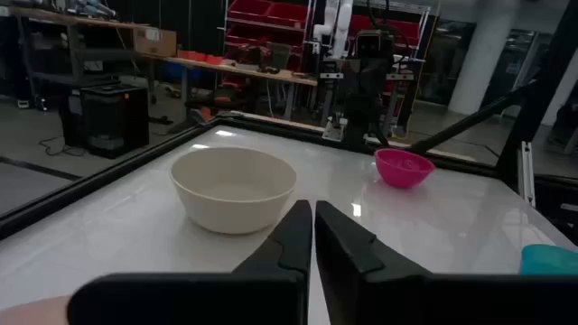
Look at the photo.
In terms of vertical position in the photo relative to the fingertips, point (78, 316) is further down.
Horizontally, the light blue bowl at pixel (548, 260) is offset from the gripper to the right.
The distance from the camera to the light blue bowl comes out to 0.350 meters.
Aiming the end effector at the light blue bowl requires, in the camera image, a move down.
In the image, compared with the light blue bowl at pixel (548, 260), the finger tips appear higher.
